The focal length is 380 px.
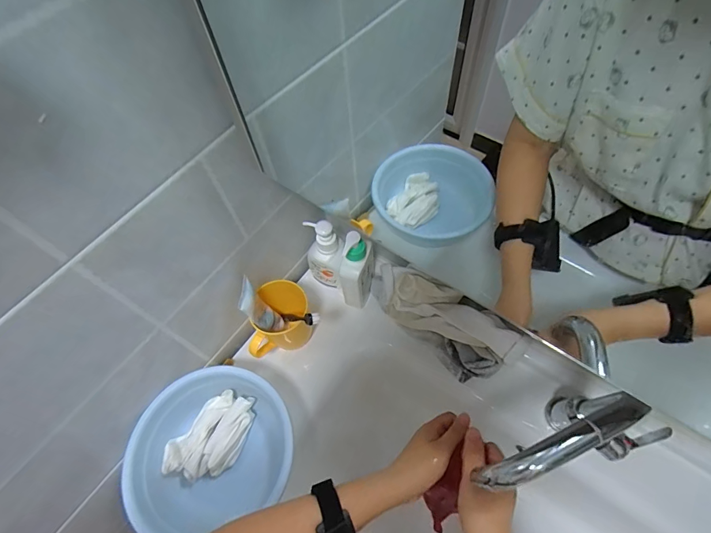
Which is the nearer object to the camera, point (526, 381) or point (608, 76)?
point (608, 76)

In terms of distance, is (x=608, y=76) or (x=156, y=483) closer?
(x=608, y=76)

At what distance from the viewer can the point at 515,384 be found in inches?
21.64

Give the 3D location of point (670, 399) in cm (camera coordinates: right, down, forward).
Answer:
(51.7, 21.8, 61.6)

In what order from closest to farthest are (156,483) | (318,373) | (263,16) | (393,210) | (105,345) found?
(263,16) < (105,345) < (156,483) < (318,373) < (393,210)

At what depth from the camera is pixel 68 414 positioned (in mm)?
399

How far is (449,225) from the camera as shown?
0.716 m

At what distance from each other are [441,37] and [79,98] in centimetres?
54.1

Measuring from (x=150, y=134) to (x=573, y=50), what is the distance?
44.8 centimetres

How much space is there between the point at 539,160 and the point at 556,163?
0.147 metres

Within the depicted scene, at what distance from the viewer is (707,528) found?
495mm

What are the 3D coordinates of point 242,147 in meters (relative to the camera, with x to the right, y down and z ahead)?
(-0.124, -0.131, 0.412)

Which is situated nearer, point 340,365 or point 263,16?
point 263,16

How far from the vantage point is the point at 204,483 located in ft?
1.725

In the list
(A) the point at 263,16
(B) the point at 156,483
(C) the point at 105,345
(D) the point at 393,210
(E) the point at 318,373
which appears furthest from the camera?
(D) the point at 393,210

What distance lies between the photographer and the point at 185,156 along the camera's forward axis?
36.6 centimetres

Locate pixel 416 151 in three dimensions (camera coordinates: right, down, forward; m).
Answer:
(0.112, -0.209, 0.684)

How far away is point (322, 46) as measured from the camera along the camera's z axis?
428 mm

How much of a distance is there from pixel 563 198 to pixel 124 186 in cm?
61.7

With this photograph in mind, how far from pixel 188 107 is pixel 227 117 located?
1.70 inches

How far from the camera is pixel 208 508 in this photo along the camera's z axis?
0.514 m

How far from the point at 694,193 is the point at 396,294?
0.367 m

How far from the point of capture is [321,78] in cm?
45.8
